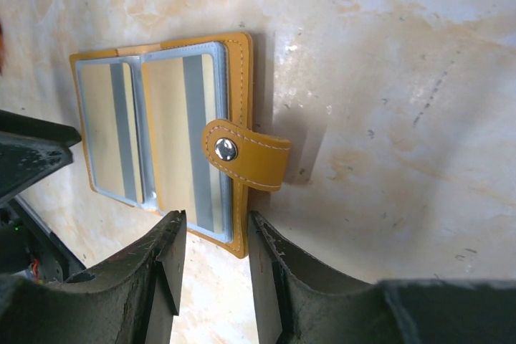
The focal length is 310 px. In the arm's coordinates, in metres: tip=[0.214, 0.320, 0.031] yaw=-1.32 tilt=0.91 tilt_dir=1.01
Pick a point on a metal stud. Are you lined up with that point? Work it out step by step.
Metal stud: at (226, 150)
Where the gripper would land if lowered straight down: (220, 214)
Offset right in the image ≈ 0.012 m
Offset up in the image ≈ 0.035 m
Image right, in the arm's axes = (cos(yaw), sin(yaw)) = (cos(-1.32), sin(-1.32)) = (0.248, -0.969)
Image up, in the arm's axes = (-sin(yaw), cos(yaw)) = (0.969, 0.248)
Move = offset right × image right + offset up × image up = 0.012 × (0.248, -0.969) + 0.035 × (0.969, 0.248) = (0.037, -0.003) m
Goal = tip + move = (0.214, 0.320) + (0.037, -0.003) = (0.251, 0.317) m
Distance to move = √(0.037² + (-0.003)²) = 0.037 m
Lined up (within 0.02 m)? 0.037 ≥ 0.02, so no
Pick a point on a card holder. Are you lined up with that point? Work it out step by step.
Card holder: at (165, 92)
Where the gripper would land if lowered straight down: (220, 214)
Offset right in the image ≈ -0.037 m
Offset up in the image ≈ 0.058 m
Image right, in the arm's axes = (cos(yaw), sin(yaw)) = (cos(-1.32), sin(-1.32)) = (0.248, -0.969)
Image up, in the arm's axes = (-sin(yaw), cos(yaw)) = (0.969, 0.248)
Move = offset right × image right + offset up × image up = -0.037 × (0.248, -0.969) + 0.058 × (0.969, 0.248) = (0.047, 0.050) m
Goal = tip + move = (0.214, 0.320) + (0.047, 0.050) = (0.261, 0.370) m
Distance to move = √(0.047² + 0.050²) = 0.069 m
Lined up (within 0.02 m)? 0.069 ≥ 0.02, so no
